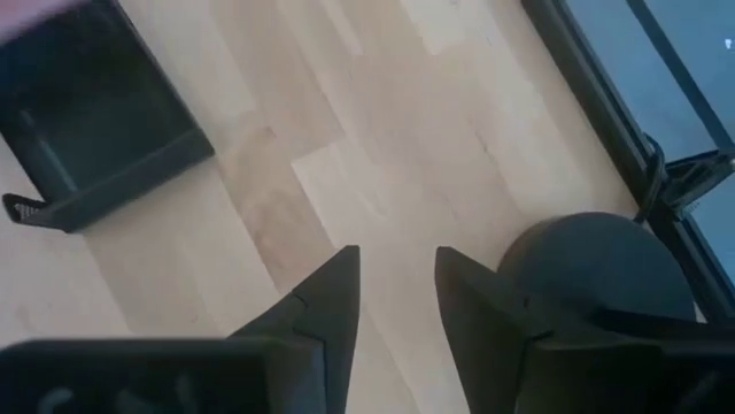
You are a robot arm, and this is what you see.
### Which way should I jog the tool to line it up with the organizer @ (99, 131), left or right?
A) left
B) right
A)

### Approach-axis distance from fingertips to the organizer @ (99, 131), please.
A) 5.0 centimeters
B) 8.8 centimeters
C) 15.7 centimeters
C)

